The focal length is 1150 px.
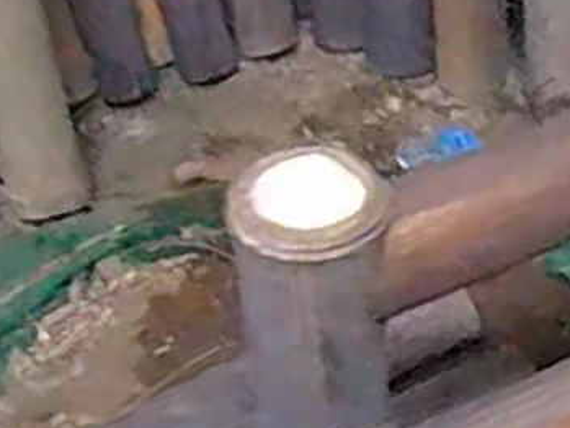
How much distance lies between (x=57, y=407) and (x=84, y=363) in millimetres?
51

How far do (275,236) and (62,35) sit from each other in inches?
35.28

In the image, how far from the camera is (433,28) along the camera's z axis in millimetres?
1384

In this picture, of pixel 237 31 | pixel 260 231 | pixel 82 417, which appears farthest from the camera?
pixel 237 31

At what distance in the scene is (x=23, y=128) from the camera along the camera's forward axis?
135.9 cm

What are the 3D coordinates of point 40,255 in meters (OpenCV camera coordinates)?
(-0.239, 0.041, 1.125)

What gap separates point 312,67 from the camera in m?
1.371

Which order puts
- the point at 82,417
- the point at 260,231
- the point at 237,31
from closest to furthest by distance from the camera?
1. the point at 260,231
2. the point at 82,417
3. the point at 237,31

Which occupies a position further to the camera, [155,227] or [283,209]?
[155,227]

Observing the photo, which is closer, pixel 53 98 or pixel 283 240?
pixel 283 240

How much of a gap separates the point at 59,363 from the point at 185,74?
0.426 meters

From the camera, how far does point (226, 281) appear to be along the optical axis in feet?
3.630

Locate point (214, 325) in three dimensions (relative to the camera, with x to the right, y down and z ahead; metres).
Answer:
(-0.065, 0.103, 1.062)

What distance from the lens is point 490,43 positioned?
1371 millimetres

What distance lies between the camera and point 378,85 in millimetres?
1366

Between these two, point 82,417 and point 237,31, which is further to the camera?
point 237,31

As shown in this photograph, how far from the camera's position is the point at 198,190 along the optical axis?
1.166 meters

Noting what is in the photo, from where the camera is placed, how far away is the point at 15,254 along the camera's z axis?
1.129 metres

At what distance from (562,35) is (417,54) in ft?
0.572

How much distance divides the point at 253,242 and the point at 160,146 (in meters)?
0.883

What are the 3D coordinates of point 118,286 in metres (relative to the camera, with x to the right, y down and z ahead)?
(-0.160, 0.070, 1.108)

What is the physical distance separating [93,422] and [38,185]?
44.5 centimetres

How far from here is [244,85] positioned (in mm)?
1357
